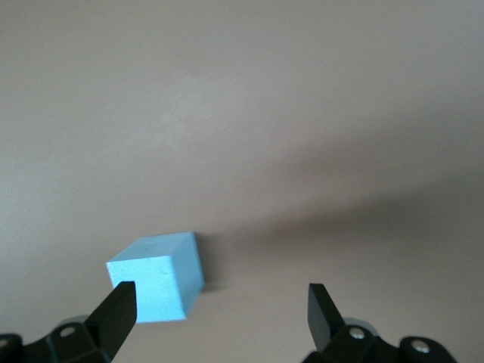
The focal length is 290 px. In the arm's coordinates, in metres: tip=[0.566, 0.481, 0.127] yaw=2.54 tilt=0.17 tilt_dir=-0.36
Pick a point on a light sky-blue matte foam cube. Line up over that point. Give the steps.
Light sky-blue matte foam cube: pixel (162, 264)
Spot straight below the gripper: (253, 222)
Error right in the image ≈ -0.067 m
Error up in the image ≈ -0.017 m
Image right, in the arm's axes = (cos(yaw), sin(yaw)) = (cos(2.54), sin(2.54)) = (-0.824, 0.566)
Image up, in the arm's axes = (-sin(yaw), cos(yaw)) = (-0.566, -0.824)
Move = error right × image right + error up × image up = -0.067 × (-0.824, 0.566) + (-0.017) × (-0.566, -0.824) = (0.065, -0.024) m
New position = tip + move = (0.566, 0.481) + (0.065, -0.024) = (0.631, 0.457) m
Distance to move = √(0.065² + (-0.024)²) = 0.069 m
Lined up before moving (within 0.02 m)? 0.069 ≥ 0.02, so no
